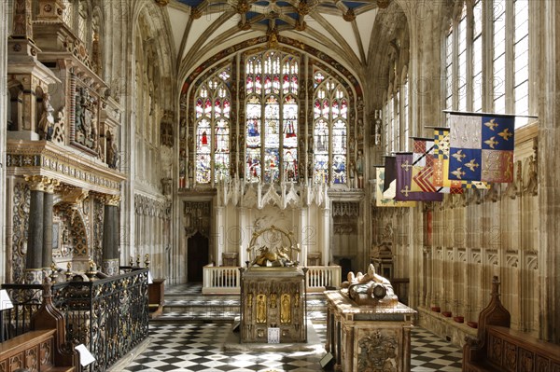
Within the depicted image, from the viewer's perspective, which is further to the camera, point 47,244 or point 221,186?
point 221,186

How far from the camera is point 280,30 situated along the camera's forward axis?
83.4ft

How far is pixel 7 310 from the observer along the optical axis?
392 inches

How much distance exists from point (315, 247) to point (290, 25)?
369 inches

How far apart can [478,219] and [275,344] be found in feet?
16.5

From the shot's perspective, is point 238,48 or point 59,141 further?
point 238,48

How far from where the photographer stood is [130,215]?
57.0 ft

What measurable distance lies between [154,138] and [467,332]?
15044 mm

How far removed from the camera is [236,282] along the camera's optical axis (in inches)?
832

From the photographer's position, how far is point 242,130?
25875 millimetres

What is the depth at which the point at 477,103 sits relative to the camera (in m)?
13.6

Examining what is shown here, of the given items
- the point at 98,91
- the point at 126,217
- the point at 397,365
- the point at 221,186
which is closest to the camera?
the point at 397,365

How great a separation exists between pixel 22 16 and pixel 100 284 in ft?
16.3

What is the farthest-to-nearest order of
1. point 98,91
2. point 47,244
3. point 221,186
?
point 221,186 → point 98,91 → point 47,244

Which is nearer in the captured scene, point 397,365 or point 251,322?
point 397,365

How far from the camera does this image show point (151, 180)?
22.6 metres

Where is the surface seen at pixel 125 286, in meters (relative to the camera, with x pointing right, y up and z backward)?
(-2.80, -1.83, -10.75)

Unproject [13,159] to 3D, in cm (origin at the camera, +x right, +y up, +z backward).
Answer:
(-458, 45, -1020)

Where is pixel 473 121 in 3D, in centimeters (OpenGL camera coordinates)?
(325, 108, -997)

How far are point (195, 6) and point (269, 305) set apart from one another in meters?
14.1

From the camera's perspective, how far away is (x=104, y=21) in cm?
1719

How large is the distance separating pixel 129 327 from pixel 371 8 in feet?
51.3

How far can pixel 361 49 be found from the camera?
24.6 m
